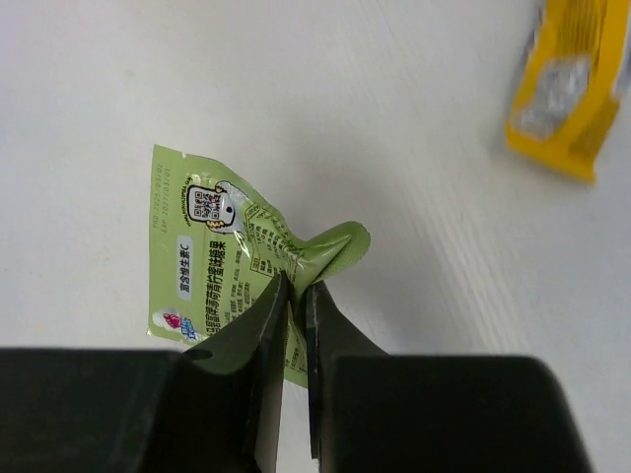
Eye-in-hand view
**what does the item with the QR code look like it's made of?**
It looks like thin, flexible plastic or foil packaging film.

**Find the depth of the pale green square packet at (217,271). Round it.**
About 16 cm.

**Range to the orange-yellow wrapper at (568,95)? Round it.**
About 19 cm.

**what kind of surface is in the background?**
It's a plain, smooth, off-white or light grey surface.

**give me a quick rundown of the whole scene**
Two dark gripper fingers at the bottom are pinching a pale green packet printed with Chinese text and a QR code, and the packet is creased where it's held. A blurry yellow packet sits at the top right, partly cut off by the frame. The rest of the view is a plain, pale surface.

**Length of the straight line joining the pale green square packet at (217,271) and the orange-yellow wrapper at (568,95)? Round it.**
About 19 cm.

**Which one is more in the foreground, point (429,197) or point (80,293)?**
Point (429,197).

